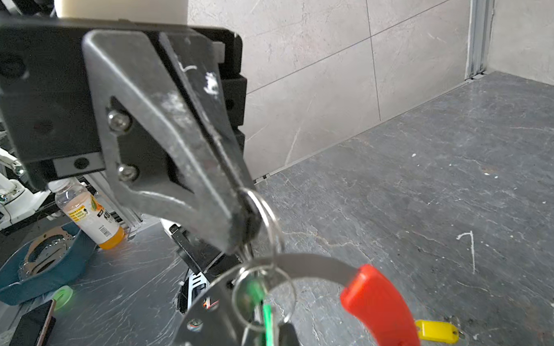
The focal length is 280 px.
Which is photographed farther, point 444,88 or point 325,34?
point 444,88

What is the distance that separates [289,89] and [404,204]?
1.254ft

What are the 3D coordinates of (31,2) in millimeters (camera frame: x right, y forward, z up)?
(-125, 141, 82)

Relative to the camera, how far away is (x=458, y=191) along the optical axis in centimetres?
47.6

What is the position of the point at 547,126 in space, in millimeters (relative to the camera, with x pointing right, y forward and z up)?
(501, 516, 81)

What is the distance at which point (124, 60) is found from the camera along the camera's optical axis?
0.091m

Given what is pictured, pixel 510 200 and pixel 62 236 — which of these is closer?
pixel 510 200

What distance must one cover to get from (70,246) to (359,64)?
0.815 metres

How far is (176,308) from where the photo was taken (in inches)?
19.32

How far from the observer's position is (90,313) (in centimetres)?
55.2

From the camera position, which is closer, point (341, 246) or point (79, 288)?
point (341, 246)

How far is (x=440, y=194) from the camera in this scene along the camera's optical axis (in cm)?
48.2

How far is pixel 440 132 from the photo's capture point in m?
0.605

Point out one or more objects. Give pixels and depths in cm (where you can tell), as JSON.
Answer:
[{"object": "red sleeve", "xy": [388, 328]}, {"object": "bottle", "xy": [90, 212], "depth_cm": 65.1}, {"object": "blue bowl", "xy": [39, 263]}, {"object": "yellow-tagged key", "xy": [436, 331], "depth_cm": 33.0}, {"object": "small silver split ring", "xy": [263, 210]}]

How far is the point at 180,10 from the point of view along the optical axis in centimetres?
13.0

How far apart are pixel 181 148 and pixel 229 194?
0.020 m

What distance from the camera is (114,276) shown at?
0.615m

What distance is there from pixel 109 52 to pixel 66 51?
17 mm
